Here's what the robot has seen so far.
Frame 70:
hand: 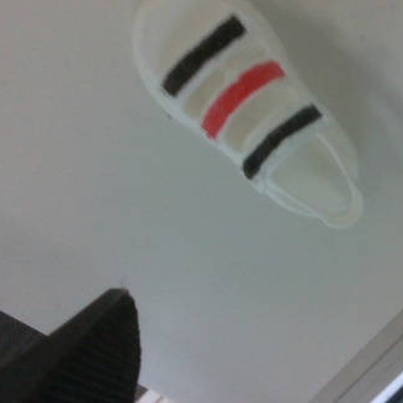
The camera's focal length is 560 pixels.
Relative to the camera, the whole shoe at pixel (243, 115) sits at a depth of 22.1 cm.
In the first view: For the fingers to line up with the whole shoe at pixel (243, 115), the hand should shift 2.1 cm left.
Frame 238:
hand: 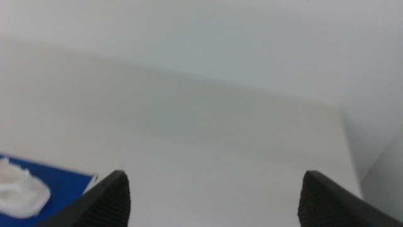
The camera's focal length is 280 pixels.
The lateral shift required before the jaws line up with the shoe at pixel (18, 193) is 22.9 cm left.
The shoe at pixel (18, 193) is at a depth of 34.6 cm.
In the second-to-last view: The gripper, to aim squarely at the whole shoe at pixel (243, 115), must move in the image up.
